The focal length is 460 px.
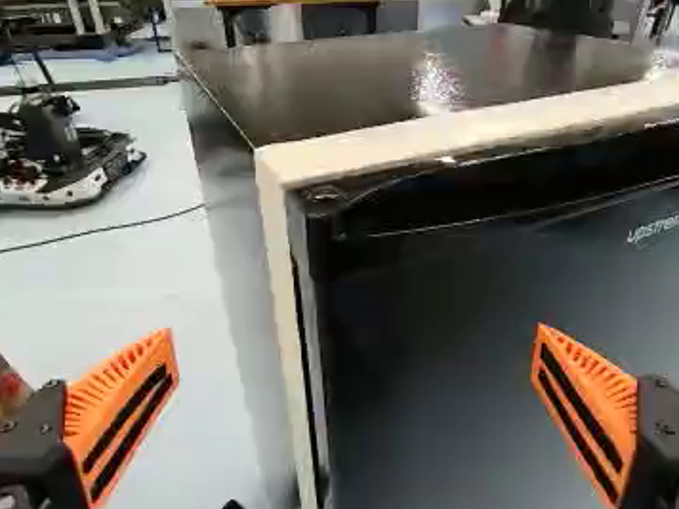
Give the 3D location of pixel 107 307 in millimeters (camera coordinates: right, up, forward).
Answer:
(-670, -155, 1340)

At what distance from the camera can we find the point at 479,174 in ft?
0.693

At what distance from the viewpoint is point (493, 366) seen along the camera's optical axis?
10.75 inches

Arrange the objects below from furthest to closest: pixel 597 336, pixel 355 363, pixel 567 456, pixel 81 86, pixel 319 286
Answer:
1. pixel 81 86
2. pixel 567 456
3. pixel 597 336
4. pixel 355 363
5. pixel 319 286

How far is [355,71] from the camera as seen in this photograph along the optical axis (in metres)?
0.371

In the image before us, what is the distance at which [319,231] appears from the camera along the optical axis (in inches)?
7.14

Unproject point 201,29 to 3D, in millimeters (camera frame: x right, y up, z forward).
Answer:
(-889, 1452, 2907)

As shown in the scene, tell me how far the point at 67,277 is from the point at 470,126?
1553 millimetres

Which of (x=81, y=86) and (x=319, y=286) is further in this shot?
(x=81, y=86)

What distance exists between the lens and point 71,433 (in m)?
0.124

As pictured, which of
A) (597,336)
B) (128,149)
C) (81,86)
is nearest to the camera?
(597,336)

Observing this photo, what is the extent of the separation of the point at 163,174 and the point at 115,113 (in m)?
1.267

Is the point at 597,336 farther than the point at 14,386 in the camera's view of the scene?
No

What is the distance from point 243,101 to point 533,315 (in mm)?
229

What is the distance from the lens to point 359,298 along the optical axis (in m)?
0.202

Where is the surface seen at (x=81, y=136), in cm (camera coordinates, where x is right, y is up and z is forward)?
(-119.5, 54.8, 211.6)

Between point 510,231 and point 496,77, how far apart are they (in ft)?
0.596

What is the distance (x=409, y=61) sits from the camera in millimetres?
398

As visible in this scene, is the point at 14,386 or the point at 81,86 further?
the point at 81,86

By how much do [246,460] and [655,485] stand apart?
925mm

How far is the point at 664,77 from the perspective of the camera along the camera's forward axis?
0.337 m

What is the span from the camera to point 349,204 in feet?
0.607

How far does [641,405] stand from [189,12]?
329.2 cm
